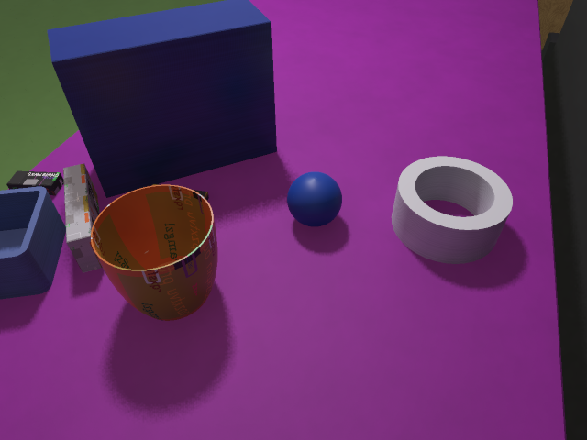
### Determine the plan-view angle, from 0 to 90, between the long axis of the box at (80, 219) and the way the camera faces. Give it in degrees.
20°.

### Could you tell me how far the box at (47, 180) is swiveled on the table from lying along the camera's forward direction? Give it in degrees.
86°.

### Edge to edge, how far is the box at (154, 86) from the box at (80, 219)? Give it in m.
0.009 m.

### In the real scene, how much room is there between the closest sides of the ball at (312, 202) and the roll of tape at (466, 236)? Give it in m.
0.054 m.

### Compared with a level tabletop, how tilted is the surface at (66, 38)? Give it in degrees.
0°.

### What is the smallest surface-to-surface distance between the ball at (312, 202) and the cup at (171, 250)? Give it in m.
0.089 m.

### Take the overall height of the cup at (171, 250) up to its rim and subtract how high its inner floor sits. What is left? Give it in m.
0.085 m.

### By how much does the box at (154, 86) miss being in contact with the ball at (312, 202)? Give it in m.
0.098 m.

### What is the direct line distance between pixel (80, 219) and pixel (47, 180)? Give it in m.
0.125 m.

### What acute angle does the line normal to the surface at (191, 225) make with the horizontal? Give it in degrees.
7°.

